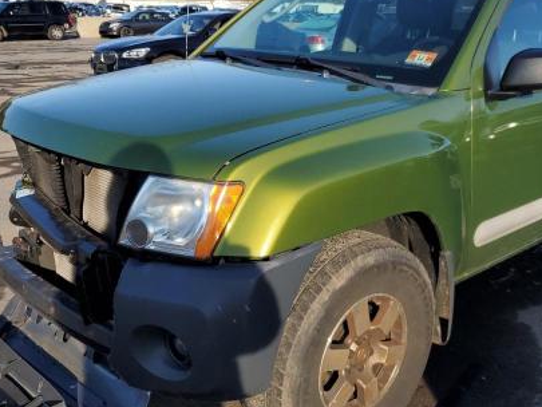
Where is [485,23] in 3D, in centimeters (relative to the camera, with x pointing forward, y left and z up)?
(298, -96, 81)

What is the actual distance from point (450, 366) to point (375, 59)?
157cm

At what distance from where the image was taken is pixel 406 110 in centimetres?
264

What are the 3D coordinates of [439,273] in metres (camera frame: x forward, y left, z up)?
(2.90, -0.73, -0.30)

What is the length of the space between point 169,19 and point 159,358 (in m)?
30.6

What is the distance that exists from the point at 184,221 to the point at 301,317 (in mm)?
512

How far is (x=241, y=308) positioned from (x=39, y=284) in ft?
3.29

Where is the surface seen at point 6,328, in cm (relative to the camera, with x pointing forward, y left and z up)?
(311, 116, -55)

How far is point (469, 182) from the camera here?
2.89 metres

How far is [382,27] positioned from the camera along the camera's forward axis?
3.36 m

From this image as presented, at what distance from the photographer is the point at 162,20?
3091 cm

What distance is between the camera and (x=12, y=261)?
294 cm

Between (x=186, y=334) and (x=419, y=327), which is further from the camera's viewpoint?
(x=419, y=327)

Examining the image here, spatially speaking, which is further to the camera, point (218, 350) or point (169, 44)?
point (169, 44)

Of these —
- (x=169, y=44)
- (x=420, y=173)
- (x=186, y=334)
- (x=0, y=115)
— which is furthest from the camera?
(x=169, y=44)

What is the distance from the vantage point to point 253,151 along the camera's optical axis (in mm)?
2227

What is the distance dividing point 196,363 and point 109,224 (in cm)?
62

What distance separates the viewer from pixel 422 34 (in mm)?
3148

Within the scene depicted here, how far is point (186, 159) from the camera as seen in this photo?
222 cm

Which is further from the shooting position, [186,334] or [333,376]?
[333,376]

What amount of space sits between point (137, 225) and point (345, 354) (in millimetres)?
902

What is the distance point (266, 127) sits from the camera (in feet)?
7.85

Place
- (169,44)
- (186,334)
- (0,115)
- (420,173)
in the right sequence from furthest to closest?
1. (169,44)
2. (0,115)
3. (420,173)
4. (186,334)
